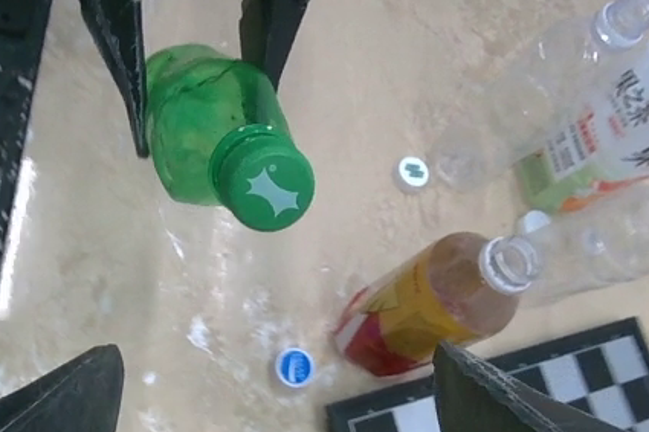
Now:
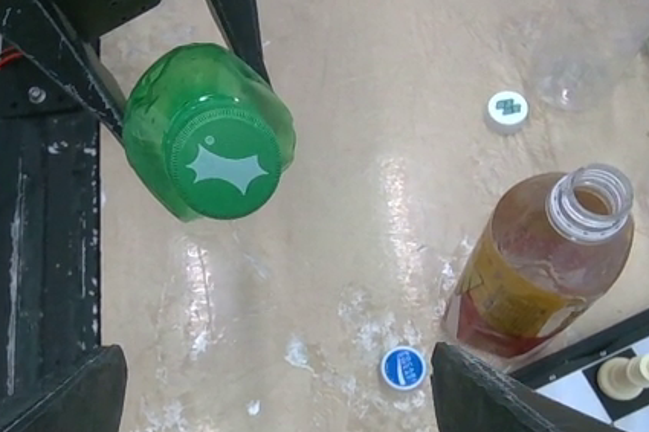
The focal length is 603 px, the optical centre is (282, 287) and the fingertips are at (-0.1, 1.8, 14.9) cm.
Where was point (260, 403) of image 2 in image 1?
[156, 375]
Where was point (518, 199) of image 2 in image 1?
[452, 246]
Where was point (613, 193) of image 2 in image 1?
[527, 259]
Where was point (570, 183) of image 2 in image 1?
[503, 244]
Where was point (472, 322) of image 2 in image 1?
[368, 340]
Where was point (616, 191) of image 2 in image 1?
[530, 259]
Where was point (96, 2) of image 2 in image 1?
out of view
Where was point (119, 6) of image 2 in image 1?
out of view
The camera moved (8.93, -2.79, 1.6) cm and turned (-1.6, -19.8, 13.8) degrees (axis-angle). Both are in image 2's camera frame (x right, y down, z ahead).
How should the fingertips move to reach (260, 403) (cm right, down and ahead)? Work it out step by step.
In image 1: (156, 375)
Lens distortion: small
Without the rotation = (156, 375) rotated by (1.6, 19.8, -13.8) degrees = (387, 360)
Shift in x = 387 − 260 = 127 px
Pixels from centre = 387 − 282 = 105 px
Depth = (focal length × move right − pixels from centre × move ahead) / shift = (603 × 8.93 − 105 × 1.6) / 127 = (5384.79 − 168) / 127 = 5216.79 / 127 = 41.1 cm
Right of the camera = (x − centre x) × depth / focal length = (260 − 282) × 41.1 / 603 = -1.5 cm
Down from the camera = (y − centre y) × depth / focal length = (403 − 287) × 41.1 / 603 = 7.9 cm
From the fingertips = (right, down, depth) − fingertips = (-1.5, 7.9, 41.1) − (-0.1, 1.8, 14.9) = (-1.4, 6.1, 26.2) cm
Between the fingers? no
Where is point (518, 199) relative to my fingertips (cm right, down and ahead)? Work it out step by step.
In image 1: (452, 246)
Lens distortion: small
Without the rotation = (452, 246) rotated by (1.6, 19.8, -13.8) degrees = (690, 145)
Shift in x = 690 − 518 = 172 px
Pixels from centre = 690 − 282 = 408 px
Depth = (focal length × move right − pixels from centre × move ahead) / shift = (603 × 8.93 − 408 × 1.6) / 172 = (5384.79 − 652.8) / 172 = 4731.99 / 172 = 27.5 cm
Right of the camera = (x − centre x) × depth / focal length = (518 − 282) × 27.5 / 603 = 10.8 cm
Down from the camera = (y − centre y) × depth / focal length = (199 − 287) × 27.5 / 603 = -4.0 cm
From the fingertips = (right, down, depth) − fingertips = (10.8, -4.0, 27.5) − (-0.1, 1.8, 14.9) = (10.9, -5.8, 12.6) cm
Between the fingers? no
